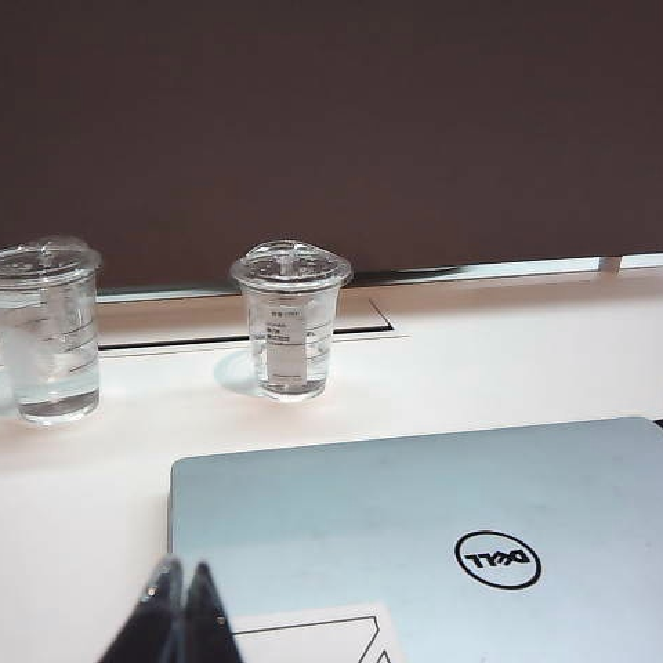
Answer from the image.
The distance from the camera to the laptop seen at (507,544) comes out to 32 cm.
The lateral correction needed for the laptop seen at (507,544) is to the right.
